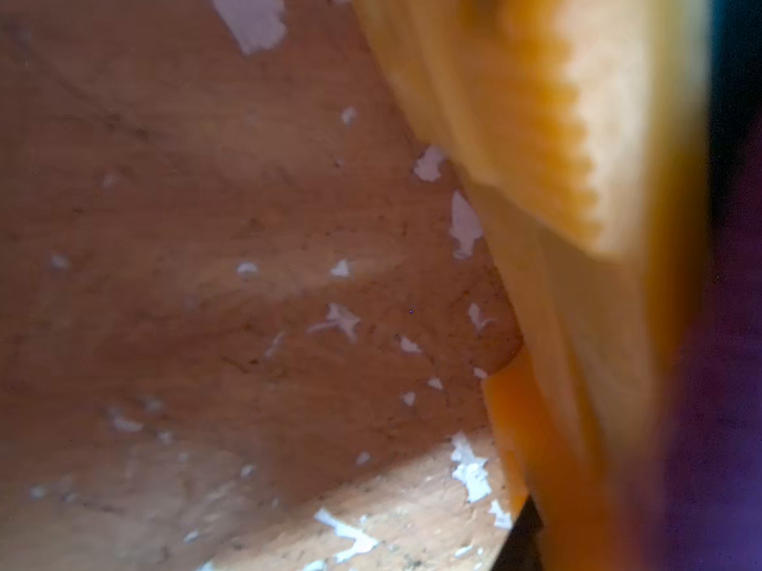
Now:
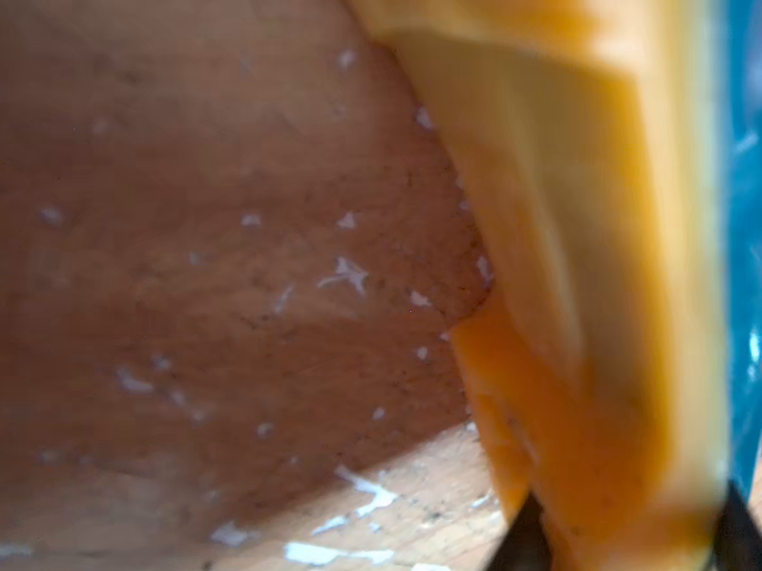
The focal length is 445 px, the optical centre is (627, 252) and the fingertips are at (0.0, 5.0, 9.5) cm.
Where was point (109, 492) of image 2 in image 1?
[92, 529]
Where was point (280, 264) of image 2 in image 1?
[273, 310]
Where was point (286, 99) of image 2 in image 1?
[287, 153]
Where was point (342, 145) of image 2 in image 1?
[339, 196]
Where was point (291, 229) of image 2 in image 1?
[286, 276]
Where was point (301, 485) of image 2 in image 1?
[281, 528]
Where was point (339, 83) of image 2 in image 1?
[340, 137]
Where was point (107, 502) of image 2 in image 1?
[90, 539]
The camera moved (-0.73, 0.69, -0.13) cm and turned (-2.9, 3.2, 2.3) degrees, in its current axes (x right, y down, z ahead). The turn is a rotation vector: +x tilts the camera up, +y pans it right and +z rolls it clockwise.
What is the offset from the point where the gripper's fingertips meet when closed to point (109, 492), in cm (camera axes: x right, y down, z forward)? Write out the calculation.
Same point in image 1: (92, 529)
Lens distortion: small
With the camera's turn undone = (92, 529) rotated by (2.9, -3.2, -2.3) degrees = (58, 539)
Parallax in x = 58 − 109 = -51 px
Pixels from centre = 58 − 627 = -569 px
Depth = (focal length × move right − pixels from centre × move ahead) ÷ parallax = (445 × (-0.73) − (-569) × (-0.13)) ÷ (-51) = (-324.85 − 73.97) ÷ (-51) = -398.82 ÷ (-51) = 7.8 cm
Right of the camera ≈ -9.2 cm
Down from the camera ≈ 4.0 cm
Offset = (right, down, depth) − fingertips = (-9.2, 4.0, 7.8) − (0.0, 5.0, 9.5) = (-9.2, -1.0, -1.7) cm
Between the fingers? no
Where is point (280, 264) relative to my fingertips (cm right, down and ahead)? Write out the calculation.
Same point in image 1: (273, 310)
Lens distortion: small
With the camera's turn undone = (273, 310) rotated by (2.9, -3.2, -2.3) degrees = (235, 305)
Parallax in x = 235 − 280 = -45 px
Pixels from centre = 235 − 627 = -392 px
Depth = (focal length × move right − pixels from centre × move ahead) ÷ parallax = (445 × (-0.73) − (-392) × (-0.13)) ÷ (-45) = (-324.85 − 50.96) ÷ (-45) = -375.81 ÷ (-45) = 8.4 cm
Right of the camera = (x − centre x) × depth ÷ focal length = (280 − 627) × 8.4 ÷ 445 = -6.6 cm
Down from the camera = (y − centre y) × depth ÷ focal length = (264 − 252) × 8.4 ÷ 445 = 0.2 cm
Offset = (right, down, depth) − fingertips = (-6.6, 0.2, 8.4) − (0.0, 5.0, 9.5) = (-6.6, -4.8, -1.1) cm
Between the fingers? no
